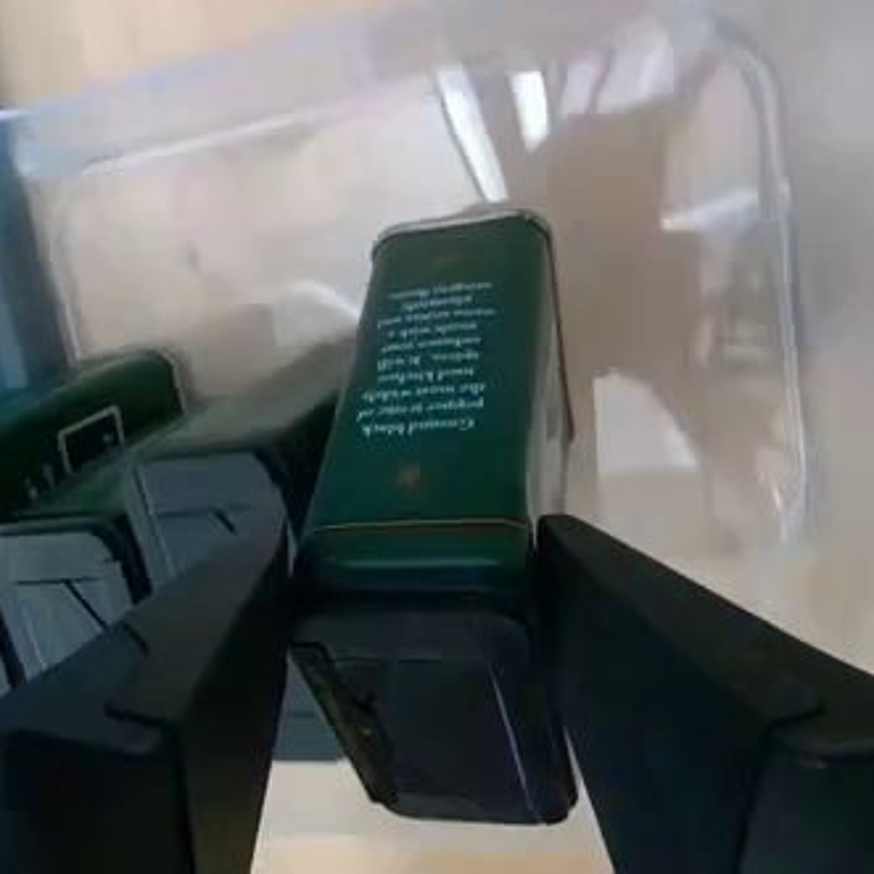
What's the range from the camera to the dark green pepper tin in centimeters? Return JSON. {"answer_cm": 10.9}
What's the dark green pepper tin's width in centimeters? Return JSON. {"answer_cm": 2.8}
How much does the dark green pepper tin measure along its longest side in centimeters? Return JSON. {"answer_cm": 9.3}
